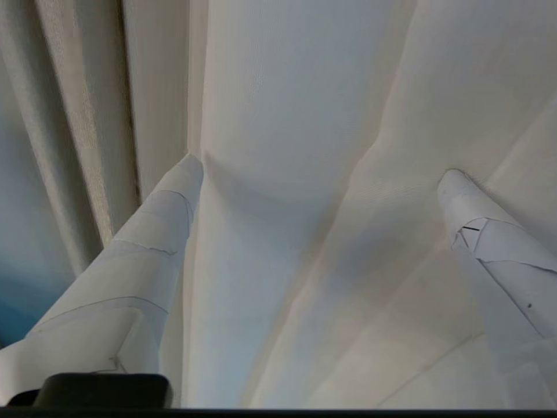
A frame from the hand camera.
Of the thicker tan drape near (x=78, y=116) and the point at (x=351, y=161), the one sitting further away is the thicker tan drape near (x=78, y=116).
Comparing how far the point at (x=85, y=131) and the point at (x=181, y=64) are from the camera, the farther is the point at (x=85, y=131).
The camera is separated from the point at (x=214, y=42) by 196 millimeters.
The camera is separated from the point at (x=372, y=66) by 164 millimeters.
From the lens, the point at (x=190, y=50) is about 208 millimeters away.
